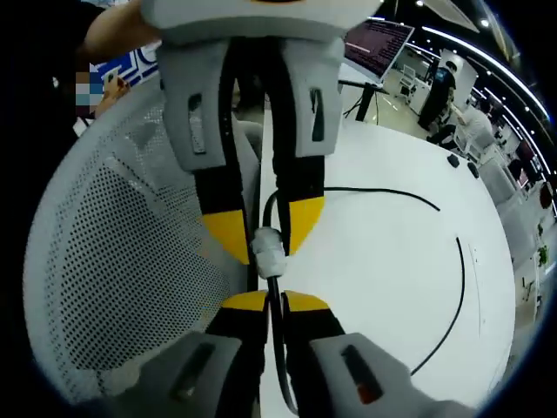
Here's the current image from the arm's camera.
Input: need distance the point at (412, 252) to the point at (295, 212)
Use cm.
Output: 31.4 centimeters
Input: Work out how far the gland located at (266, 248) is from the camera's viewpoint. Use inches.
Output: 3.9 inches
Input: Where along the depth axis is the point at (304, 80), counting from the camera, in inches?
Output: 2.5 inches
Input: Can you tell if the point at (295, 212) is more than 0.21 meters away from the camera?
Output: no
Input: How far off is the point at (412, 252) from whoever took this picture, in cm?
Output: 27.3 centimeters
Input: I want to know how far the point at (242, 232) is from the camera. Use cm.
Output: 8.9 centimeters
